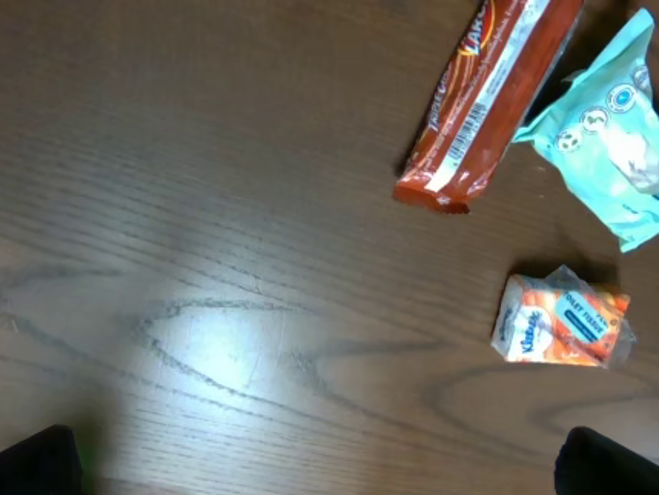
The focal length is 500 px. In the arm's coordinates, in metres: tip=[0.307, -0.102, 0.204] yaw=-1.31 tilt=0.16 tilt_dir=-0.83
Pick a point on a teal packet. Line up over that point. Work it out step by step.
Teal packet: at (639, 174)
Going straight down, the gripper lands at: (263, 200)
Error right in the image: about 0.201 m
Error up in the image: about 0.022 m
Image right, in the arm's axes = (cos(yaw), sin(yaw)) = (cos(-1.31), sin(-1.31)) = (0.258, -0.966)
Image up, in the arm's axes = (-sin(yaw), cos(yaw)) = (0.966, 0.258)
Move = error right * image right + error up * image up = 0.201 * (0.258, -0.966) + 0.022 * (0.966, 0.258) = (0.073, -0.188) m
Goal = tip + move = (0.307, -0.102) + (0.073, -0.188) = (0.380, -0.290) m
Distance to move = sqrt(0.073^2 + (-0.188)^2) = 0.202 m
Already lined up (within 0.02 m)? 0.202 >= 0.02, so no
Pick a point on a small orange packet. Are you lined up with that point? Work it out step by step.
Small orange packet: at (561, 325)
Going straight down, the gripper lands at: (263, 200)
Error right in the image: about 0.184 m
Error up in the image: about -0.075 m
Image right, in the arm's axes = (cos(yaw), sin(yaw)) = (cos(-1.31), sin(-1.31)) = (0.258, -0.966)
Image up, in the arm's axes = (-sin(yaw), cos(yaw)) = (0.966, 0.258)
Move = error right * image right + error up * image up = 0.184 * (0.258, -0.966) + (-0.075) * (0.966, 0.258) = (-0.025, -0.197) m
Goal = tip + move = (0.307, -0.102) + (-0.025, -0.197) = (0.282, -0.299) m
Distance to move = sqrt((-0.025)^2 + (-0.197)^2) = 0.199 m
Lined up (within 0.02 m)? 0.199 >= 0.02, so no
